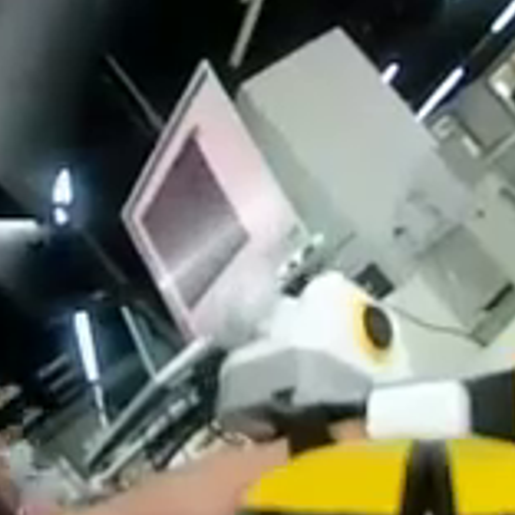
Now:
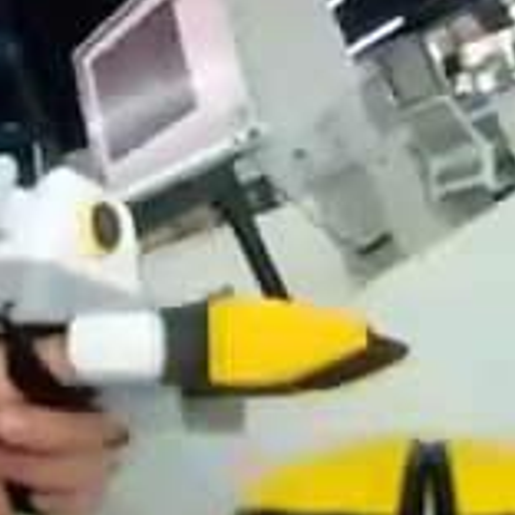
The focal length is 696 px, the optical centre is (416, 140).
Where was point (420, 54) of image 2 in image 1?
[490, 96]
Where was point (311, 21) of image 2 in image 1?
[367, 103]
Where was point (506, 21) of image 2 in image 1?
out of view
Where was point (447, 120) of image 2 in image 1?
out of view
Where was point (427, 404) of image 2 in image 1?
out of view
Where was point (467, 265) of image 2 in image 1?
out of view
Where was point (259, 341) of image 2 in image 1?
moved
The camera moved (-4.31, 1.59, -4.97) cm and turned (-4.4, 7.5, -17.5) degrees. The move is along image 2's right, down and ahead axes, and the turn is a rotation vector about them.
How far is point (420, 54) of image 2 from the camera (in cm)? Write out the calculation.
Match in image 1: (490, 96)
Lens distortion: small
Corrected for the turn = (490, 96) rotated by (4.4, -7.5, 17.5) degrees = (418, 54)
Parallax in x = 418 - 420 = -2 px, too small to triangulate
Estimated depth ≈ 558.7 cm
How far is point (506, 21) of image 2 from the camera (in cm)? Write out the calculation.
Match in image 1: out of view, so can't triangulate
Estimated depth ≈ 531.2 cm
